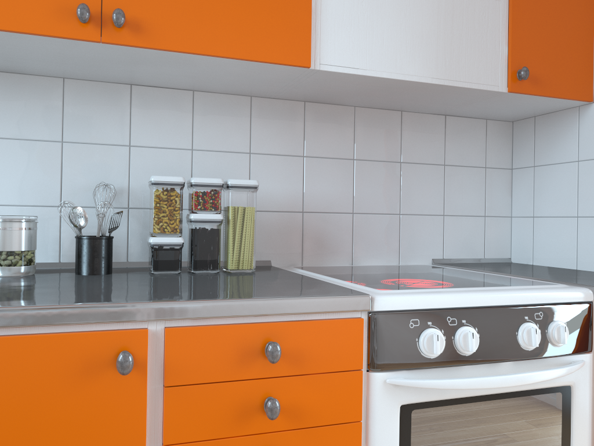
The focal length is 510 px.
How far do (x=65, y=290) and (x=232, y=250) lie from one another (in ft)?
1.64

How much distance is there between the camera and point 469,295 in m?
1.13

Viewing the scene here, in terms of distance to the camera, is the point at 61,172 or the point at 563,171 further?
the point at 563,171

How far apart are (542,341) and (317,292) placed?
21.7 inches

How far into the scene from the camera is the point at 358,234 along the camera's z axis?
70.5 inches

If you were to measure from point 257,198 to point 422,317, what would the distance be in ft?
2.45

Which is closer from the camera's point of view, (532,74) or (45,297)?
(45,297)

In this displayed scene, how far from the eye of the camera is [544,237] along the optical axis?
1.85 metres

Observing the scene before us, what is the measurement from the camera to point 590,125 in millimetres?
1682

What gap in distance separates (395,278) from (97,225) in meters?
0.82

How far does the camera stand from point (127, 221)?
154cm

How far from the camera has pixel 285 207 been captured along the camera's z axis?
5.58 feet

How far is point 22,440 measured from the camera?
843 mm

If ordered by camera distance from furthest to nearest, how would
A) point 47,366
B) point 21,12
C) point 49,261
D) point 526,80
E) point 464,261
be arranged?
point 464,261 > point 526,80 > point 49,261 > point 21,12 > point 47,366

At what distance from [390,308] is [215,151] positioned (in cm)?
81

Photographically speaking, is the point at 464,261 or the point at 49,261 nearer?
the point at 49,261

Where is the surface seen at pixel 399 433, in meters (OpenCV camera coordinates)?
(0.25, 0.45, 1.08)

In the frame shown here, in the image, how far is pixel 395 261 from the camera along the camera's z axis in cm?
184

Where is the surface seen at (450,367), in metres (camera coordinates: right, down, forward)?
(0.37, 0.32, 1.11)

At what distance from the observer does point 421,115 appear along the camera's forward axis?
187 cm

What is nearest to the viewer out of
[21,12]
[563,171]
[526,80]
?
[21,12]

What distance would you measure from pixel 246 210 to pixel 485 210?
3.36ft

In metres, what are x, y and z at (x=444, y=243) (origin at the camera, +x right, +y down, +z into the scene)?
(0.60, 0.10, 1.91)
